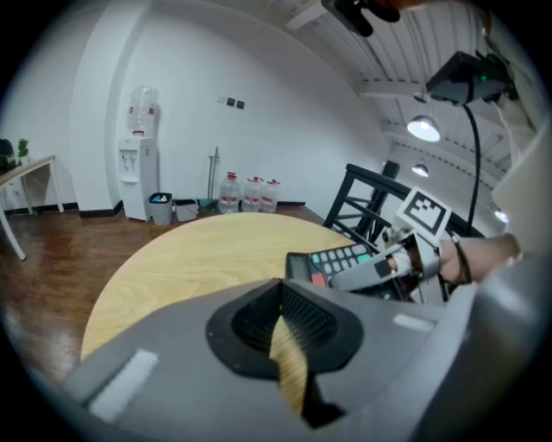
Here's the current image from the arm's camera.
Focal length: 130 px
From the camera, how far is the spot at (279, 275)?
21.2 centimeters from the camera.
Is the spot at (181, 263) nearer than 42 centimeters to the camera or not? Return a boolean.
True
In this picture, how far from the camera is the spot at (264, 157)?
I'd estimate 175.3 centimeters.
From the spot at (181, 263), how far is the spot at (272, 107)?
~194.0 centimeters
